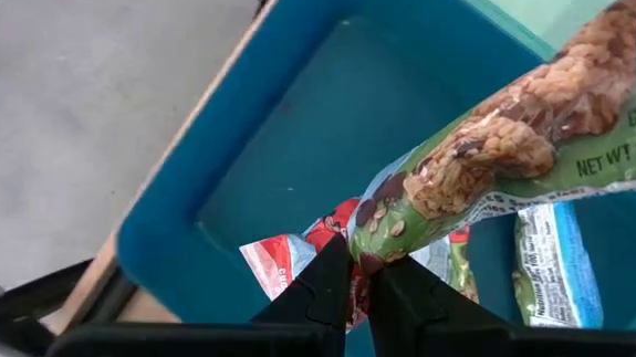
Q: How far into the scene is the green-wrapped granola bar at <504, 132>, counting from the camera in millimeters?
A: ~71 mm
Q: which is nearer, the point at <77, 308> or the point at <311, 302>
A: the point at <311, 302>
Q: Which object, the point at <314, 62> or the point at <342, 318>, has more distance to the camera?
A: the point at <314, 62>
Q: how far away is the point at <264, 355> from the camera in this shot
Use millimeters.
A: ~34 mm
Q: Determine whether the point at <435, 308> is positioned at a distance of less than 100 mm from the camera. True or false?
A: true
Q: Checking: how far is the point at <419, 143> from my camera right now in millimeters?
A: ~205 mm
Q: Give me the direct distance from the green-wrapped granola bar at <504, 132> to the point at <342, 318>. Use millimeters.
A: ~47 mm
